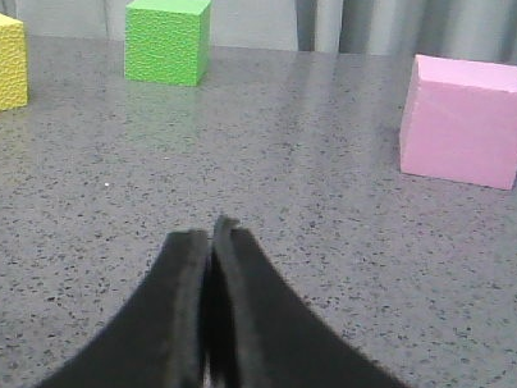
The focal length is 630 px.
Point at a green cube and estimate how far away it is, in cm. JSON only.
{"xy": [165, 26], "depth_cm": 49.6}
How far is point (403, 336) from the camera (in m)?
0.242
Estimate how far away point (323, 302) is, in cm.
25.8
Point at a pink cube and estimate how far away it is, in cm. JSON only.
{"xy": [467, 114], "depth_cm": 35.9}
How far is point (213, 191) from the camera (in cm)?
34.3
